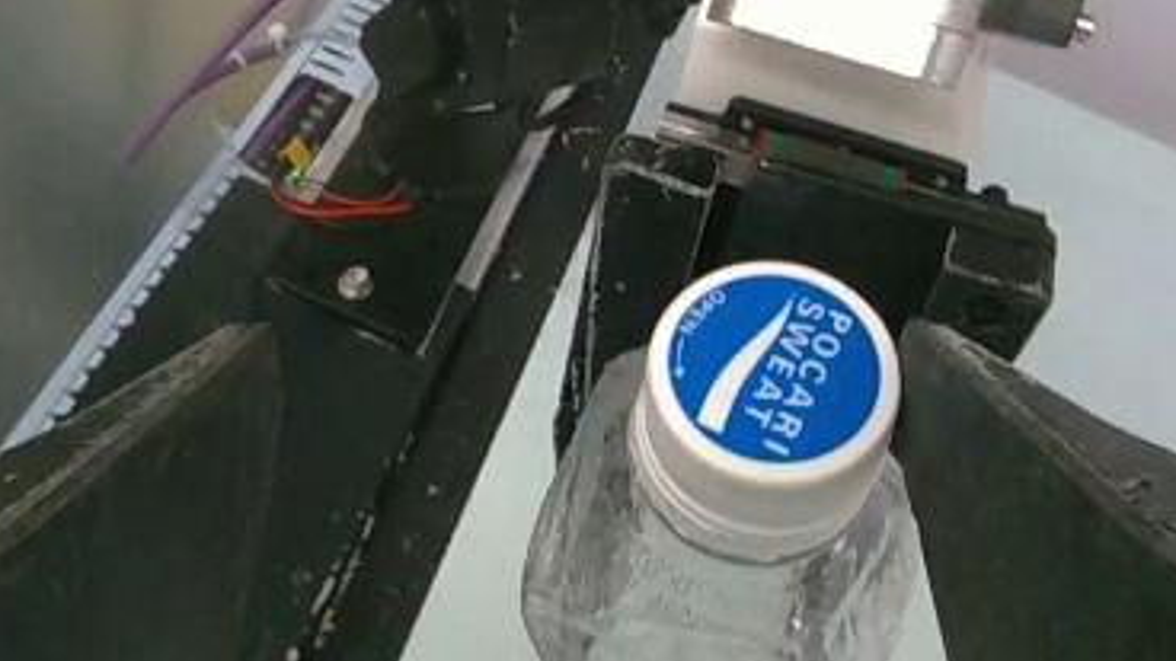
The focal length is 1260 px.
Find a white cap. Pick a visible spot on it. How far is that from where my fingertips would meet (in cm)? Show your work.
Where the fingertips would meet: pixel (582, 350), depth: about 14.9 cm
White cap: pixel (765, 410), depth: about 14.0 cm
Ahead = object depth - fingertip depth = 14.0 - 14.9 = -0.9 cm
Right of the fingertips: about 2.1 cm
Down from the fingertips: about 0.6 cm
Distance = sqrt(ahead^2 + right^2 + down^2) = sqrt((-0.9)^2 + 2.1^2 + 0.6^2) = 2.4 cm
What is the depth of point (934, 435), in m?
0.13
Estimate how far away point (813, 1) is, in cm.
20.4
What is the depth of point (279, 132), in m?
0.57
